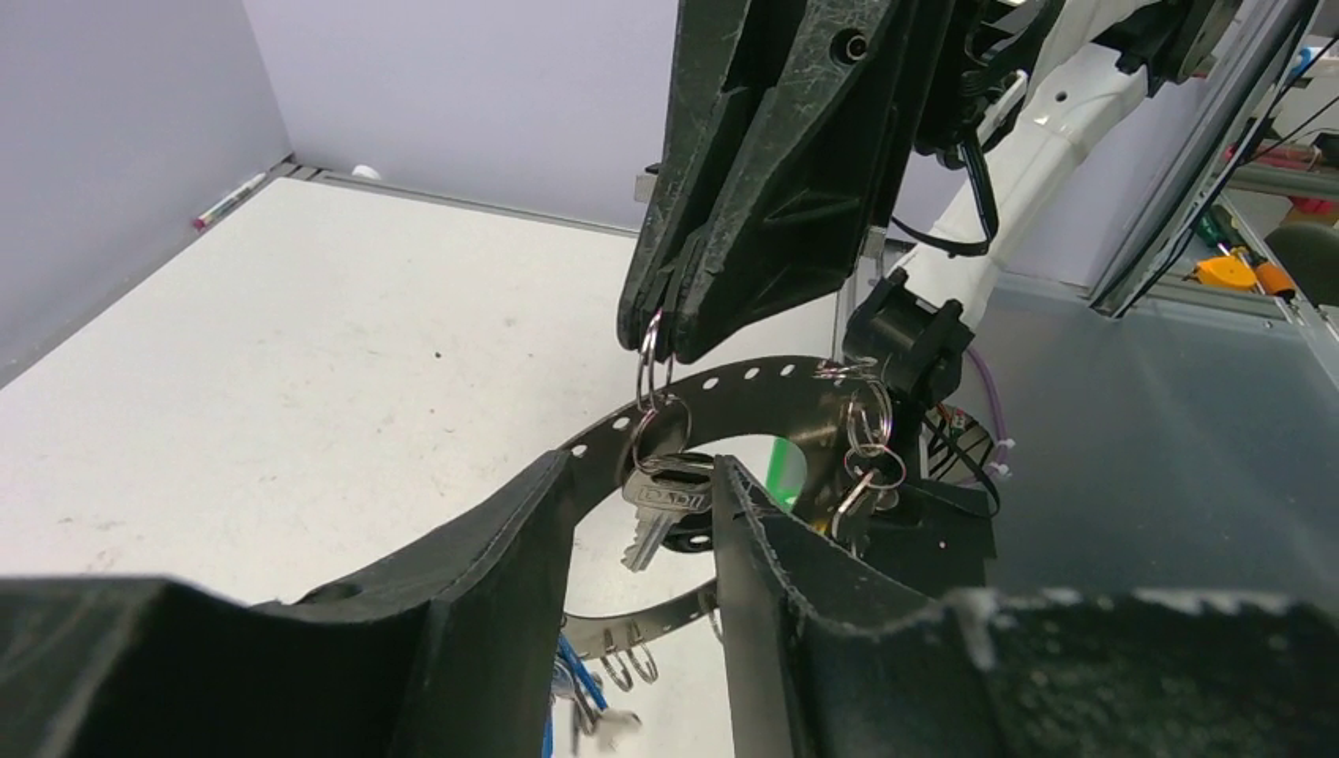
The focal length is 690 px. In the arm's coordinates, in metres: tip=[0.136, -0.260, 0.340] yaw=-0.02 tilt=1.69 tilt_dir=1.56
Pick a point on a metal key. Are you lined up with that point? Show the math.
Metal key: pixel (667, 490)
Going straight down, the gripper lands at: (641, 473)
Offset right in the picture: about 0.006 m
Offset up in the picture: about 0.002 m
Picture right, in the arm's axes = (cos(yaw), sin(yaw)) = (cos(-0.02), sin(-0.02)) = (1.000, -0.020)
Picture up, in the arm's axes = (-sin(yaw), cos(yaw)) = (0.020, 1.000)
Move = offset right * picture right + offset up * picture up = 0.006 * (1.000, -0.020) + 0.002 * (0.020, 1.000) = (0.006, 0.002) m
Goal = tip + move = (0.136, -0.260) + (0.006, 0.002) = (0.142, -0.258) m
Distance to move = sqrt(0.006^2 + 0.002^2) = 0.006 m
Lined up (within 0.02 m)? 0.006 < 0.02, so yes
